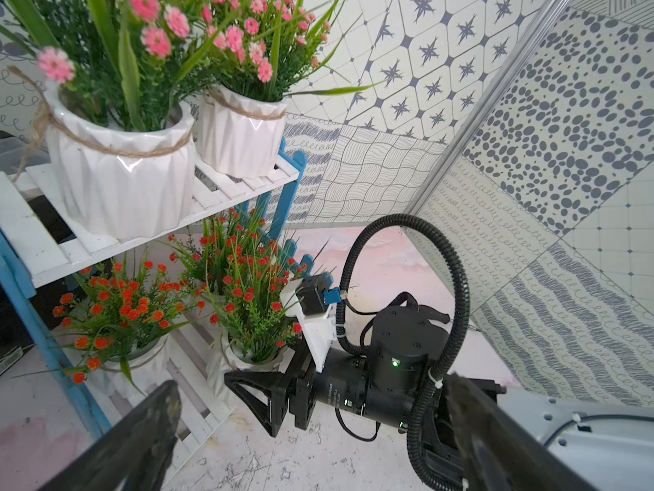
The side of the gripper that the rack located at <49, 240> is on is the left.
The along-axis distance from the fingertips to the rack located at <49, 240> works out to 4.0 inches.
